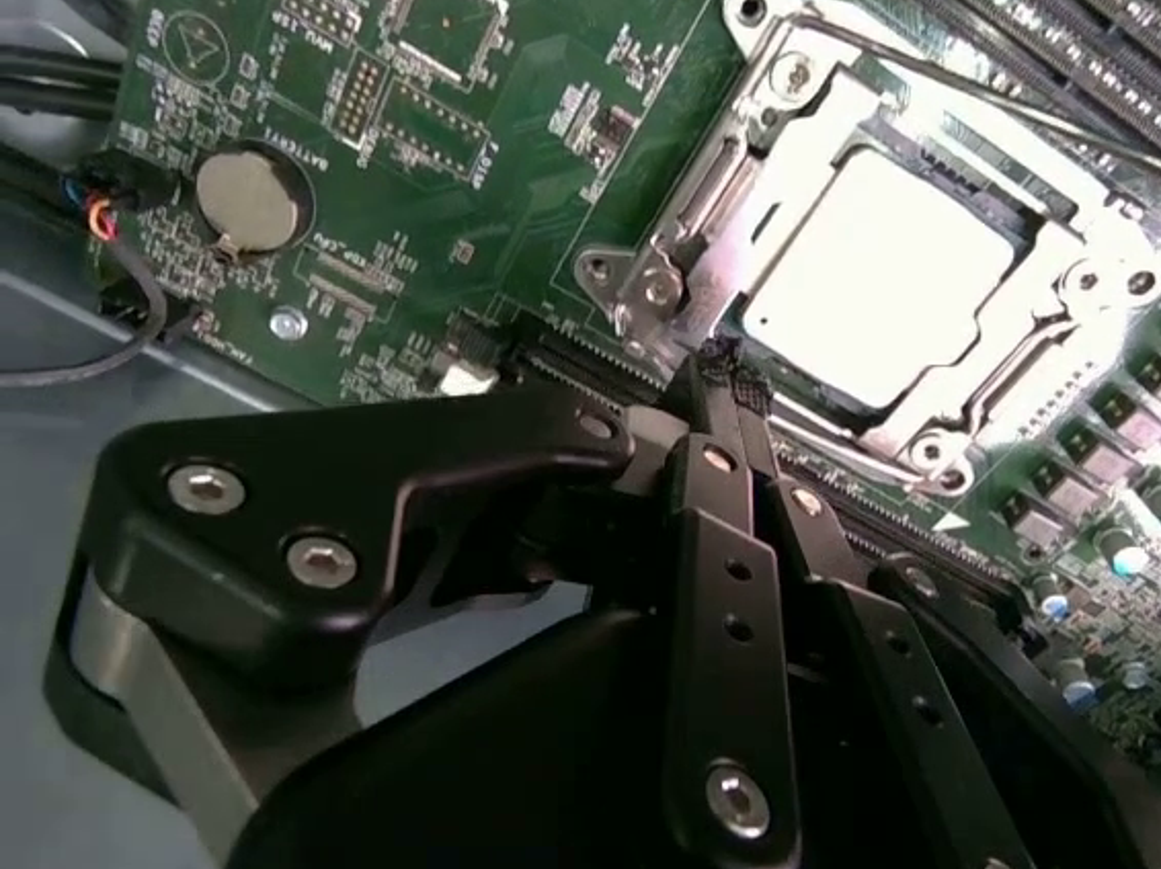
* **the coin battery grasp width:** 2.2 cm.
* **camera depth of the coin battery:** 15.8 cm.
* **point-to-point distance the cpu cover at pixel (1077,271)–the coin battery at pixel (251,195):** 16.1 cm.
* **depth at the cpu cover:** 15.5 cm.
